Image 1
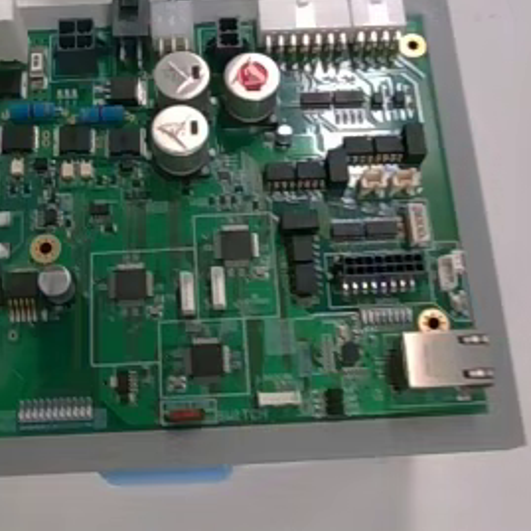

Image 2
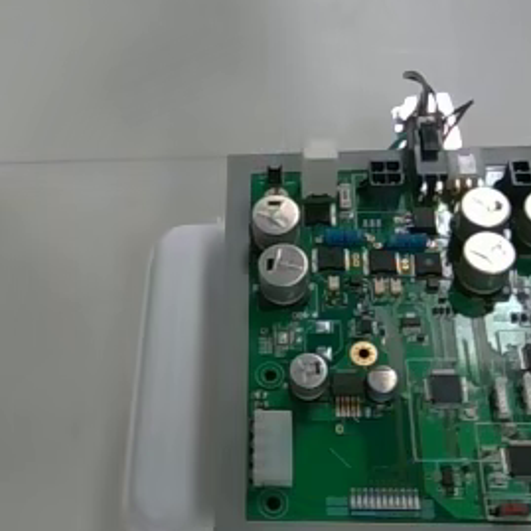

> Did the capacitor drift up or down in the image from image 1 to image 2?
down
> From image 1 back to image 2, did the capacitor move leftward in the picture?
no
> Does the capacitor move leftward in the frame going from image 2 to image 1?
yes
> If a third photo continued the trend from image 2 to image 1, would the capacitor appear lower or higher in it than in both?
higher
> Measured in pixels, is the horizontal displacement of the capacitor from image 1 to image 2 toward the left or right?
right
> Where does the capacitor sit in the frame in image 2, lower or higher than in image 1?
lower
